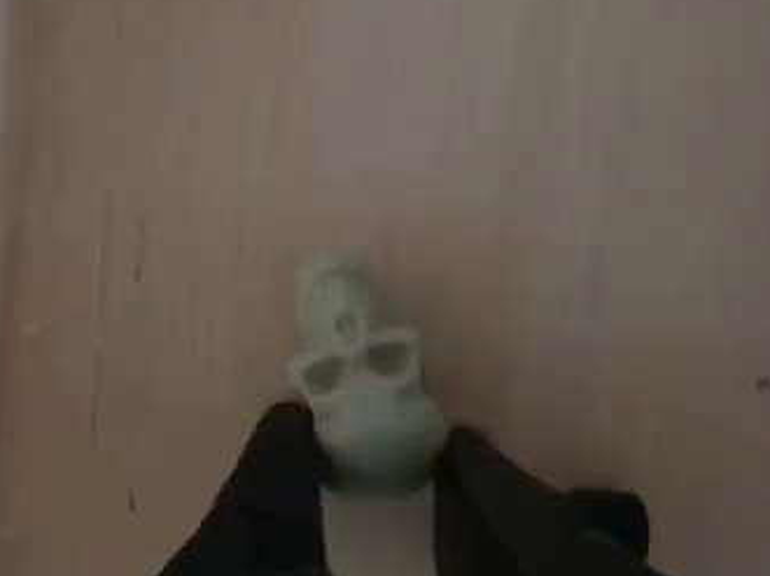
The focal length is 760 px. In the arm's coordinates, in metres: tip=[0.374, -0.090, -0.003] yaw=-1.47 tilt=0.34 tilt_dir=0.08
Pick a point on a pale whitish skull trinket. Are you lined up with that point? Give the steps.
Pale whitish skull trinket: pixel (358, 364)
Spot straight below the gripper: (425, 466)
Error right in the image: about -0.010 m
Error up in the image: about 0.016 m
Image right, in the arm's axes = (cos(yaw), sin(yaw)) = (cos(-1.47), sin(-1.47)) = (0.101, -0.995)
Image up, in the arm's axes = (-sin(yaw), cos(yaw)) = (0.995, 0.101)
Move = error right * image right + error up * image up = -0.010 * (0.101, -0.995) + 0.016 * (0.995, 0.101) = (0.015, 0.012) m
New position = tip + move = (0.374, -0.090) + (0.015, 0.012) = (0.389, -0.078) m
Distance to move = sqrt(0.015^2 + 0.012^2) = 0.019 m
Lined up (within 0.02 m)? 0.019 < 0.02, so yes
